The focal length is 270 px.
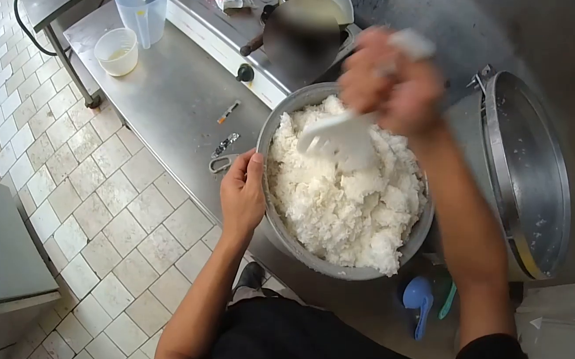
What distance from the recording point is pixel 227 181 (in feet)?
1.233

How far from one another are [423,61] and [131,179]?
1465 mm

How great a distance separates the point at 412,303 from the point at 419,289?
4.5cm

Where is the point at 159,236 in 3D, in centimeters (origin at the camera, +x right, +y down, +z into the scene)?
(-65.4, 29.6, 125.8)

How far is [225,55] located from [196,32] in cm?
11.7

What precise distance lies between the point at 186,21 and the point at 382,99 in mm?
633

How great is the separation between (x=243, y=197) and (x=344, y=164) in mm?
156

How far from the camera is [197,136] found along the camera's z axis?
618mm

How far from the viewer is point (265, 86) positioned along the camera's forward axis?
0.618m

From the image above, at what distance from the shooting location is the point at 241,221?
359 mm

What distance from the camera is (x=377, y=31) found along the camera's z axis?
16.9 cm

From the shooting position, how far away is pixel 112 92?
0.596 meters

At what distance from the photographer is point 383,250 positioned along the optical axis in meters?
0.381

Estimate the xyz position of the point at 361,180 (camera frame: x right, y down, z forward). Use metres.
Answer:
(0.109, 0.002, 0.389)

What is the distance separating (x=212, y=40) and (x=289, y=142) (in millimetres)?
391

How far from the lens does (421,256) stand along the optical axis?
0.629 meters

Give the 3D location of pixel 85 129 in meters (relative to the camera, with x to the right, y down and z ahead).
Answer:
(-1.204, -0.295, 1.264)

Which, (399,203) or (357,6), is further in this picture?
(357,6)

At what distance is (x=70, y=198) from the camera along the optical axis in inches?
45.26
